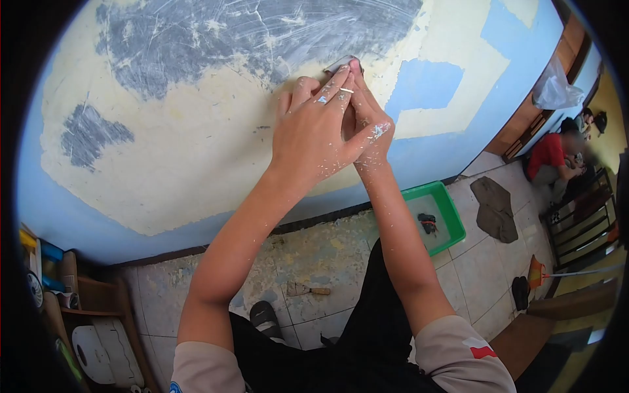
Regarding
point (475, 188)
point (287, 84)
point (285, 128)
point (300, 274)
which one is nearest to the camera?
point (285, 128)

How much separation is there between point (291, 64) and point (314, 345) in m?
0.877

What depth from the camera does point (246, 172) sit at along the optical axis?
0.410m

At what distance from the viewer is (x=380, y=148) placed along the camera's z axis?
0.985 ft

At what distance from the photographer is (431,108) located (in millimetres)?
393

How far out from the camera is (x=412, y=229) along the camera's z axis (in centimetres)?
32.0

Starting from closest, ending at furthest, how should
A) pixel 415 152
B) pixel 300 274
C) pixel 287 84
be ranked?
pixel 287 84
pixel 415 152
pixel 300 274

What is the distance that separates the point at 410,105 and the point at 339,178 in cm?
31.1

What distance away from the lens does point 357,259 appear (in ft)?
2.713

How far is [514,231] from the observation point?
988 mm

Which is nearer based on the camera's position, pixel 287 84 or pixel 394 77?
pixel 287 84

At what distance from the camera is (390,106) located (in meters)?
0.357

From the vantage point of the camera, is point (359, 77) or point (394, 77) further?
point (394, 77)

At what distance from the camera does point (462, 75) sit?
30.4 cm

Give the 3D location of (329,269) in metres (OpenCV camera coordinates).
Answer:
(0.015, 0.294, 0.797)

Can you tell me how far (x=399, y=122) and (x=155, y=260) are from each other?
1.149 m

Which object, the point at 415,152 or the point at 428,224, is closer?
the point at 415,152

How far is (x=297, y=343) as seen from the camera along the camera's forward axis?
646 mm

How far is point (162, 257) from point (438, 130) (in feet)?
4.001

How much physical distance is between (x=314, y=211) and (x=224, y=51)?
2.127 ft

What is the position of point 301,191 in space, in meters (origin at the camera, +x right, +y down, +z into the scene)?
(-0.029, -0.008, 0.237)

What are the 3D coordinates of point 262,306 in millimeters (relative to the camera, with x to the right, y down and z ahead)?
(-254, 434, 697)

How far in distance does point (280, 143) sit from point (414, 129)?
0.374m
